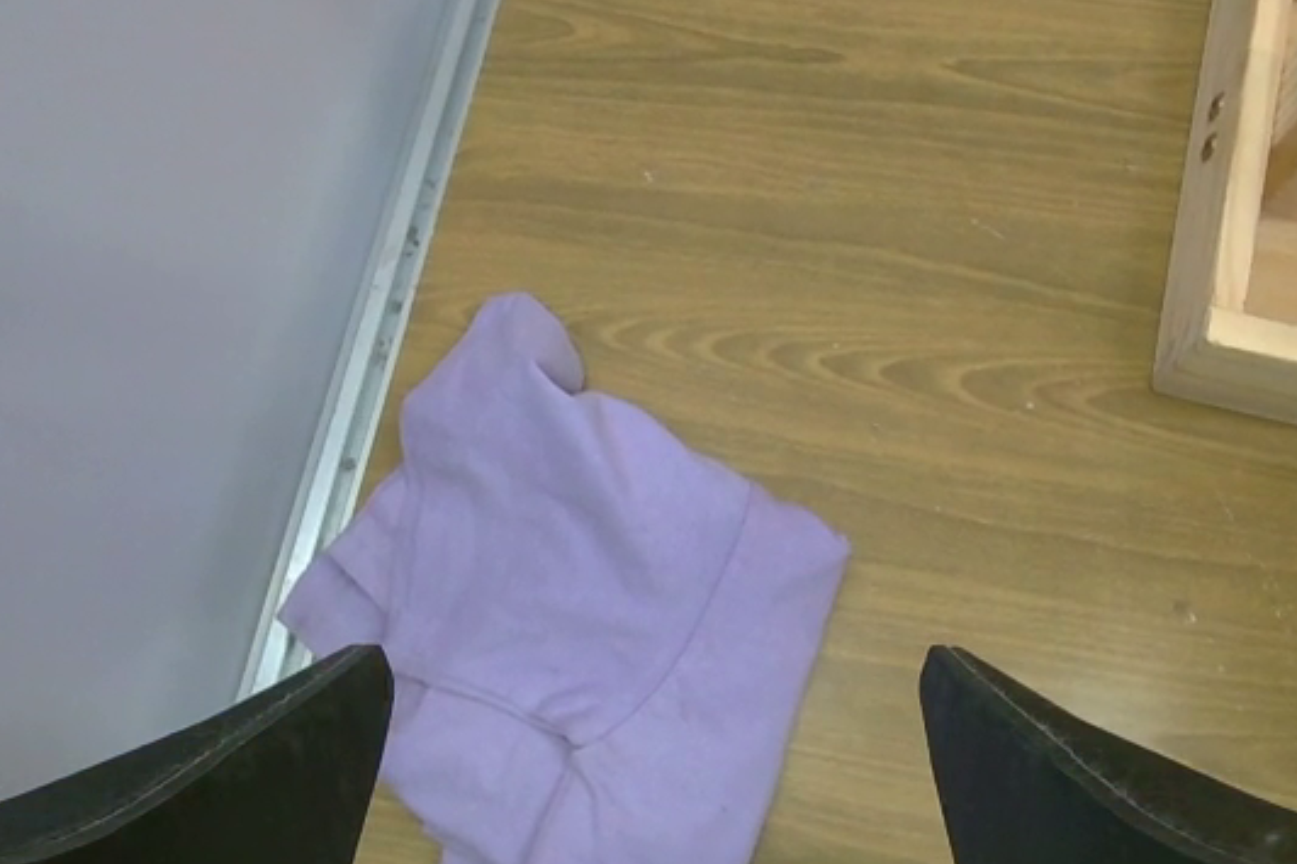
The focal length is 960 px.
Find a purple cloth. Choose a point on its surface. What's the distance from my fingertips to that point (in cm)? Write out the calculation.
Where the fingertips would meet: pixel (651, 667), depth ≈ 14.9 cm
Purple cloth: pixel (592, 585), depth ≈ 37.4 cm
Forward = object depth - fingertip depth = 37.4 - 14.9 = 22.5 cm
Right of the fingertips ≈ -3.3 cm
Down from the fingertips ≈ -0.4 cm
Straight-line distance = sqrt(forward^2 + right^2 + down^2) = sqrt(22.5^2 + (-3.3)^2 + (-0.4)^2) = 22.7 cm
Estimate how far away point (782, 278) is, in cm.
44.3
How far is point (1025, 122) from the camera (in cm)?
45.9
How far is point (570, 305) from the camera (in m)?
0.44
